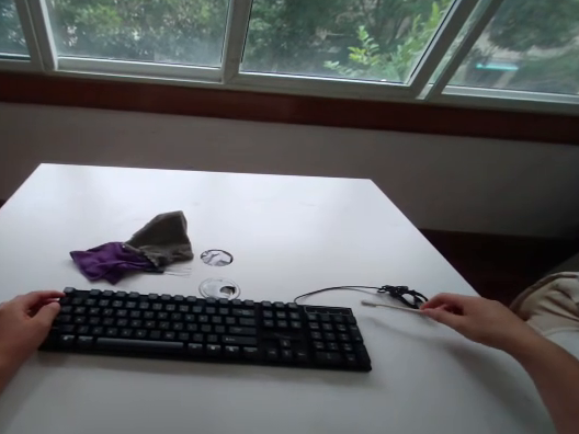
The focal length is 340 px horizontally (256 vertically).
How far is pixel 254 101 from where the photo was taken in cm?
149.7

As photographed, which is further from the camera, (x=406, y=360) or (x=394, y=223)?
(x=394, y=223)

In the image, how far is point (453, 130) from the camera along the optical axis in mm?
1850

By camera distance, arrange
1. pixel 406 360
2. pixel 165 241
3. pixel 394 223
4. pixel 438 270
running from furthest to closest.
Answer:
pixel 394 223 → pixel 438 270 → pixel 165 241 → pixel 406 360

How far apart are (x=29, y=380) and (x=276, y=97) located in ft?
4.829

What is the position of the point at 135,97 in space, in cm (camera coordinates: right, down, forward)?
(-58.6, -59.3, 133.7)

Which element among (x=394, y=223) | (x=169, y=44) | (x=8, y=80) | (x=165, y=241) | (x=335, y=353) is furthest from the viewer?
(x=169, y=44)

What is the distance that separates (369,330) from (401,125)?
1426mm

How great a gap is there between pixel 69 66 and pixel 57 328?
1492mm

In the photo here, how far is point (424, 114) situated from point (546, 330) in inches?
47.84

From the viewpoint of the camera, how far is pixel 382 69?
21.719ft

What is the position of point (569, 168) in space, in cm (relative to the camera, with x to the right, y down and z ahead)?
(129.5, -25.2, 221.5)

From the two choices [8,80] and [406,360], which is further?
[8,80]

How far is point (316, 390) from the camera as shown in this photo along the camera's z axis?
15.68 inches

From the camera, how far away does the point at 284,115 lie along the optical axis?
1.604 metres

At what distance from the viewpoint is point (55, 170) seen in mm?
821

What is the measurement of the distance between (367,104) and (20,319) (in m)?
1.549

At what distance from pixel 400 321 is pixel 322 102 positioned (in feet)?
4.158

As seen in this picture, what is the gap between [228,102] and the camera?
1.464m

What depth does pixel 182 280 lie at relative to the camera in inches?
21.54

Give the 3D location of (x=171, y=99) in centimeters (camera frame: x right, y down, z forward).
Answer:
(-46.1, -58.7, 139.4)

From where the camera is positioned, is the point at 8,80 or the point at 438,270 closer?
the point at 438,270

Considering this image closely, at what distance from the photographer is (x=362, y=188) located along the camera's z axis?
3.374 feet
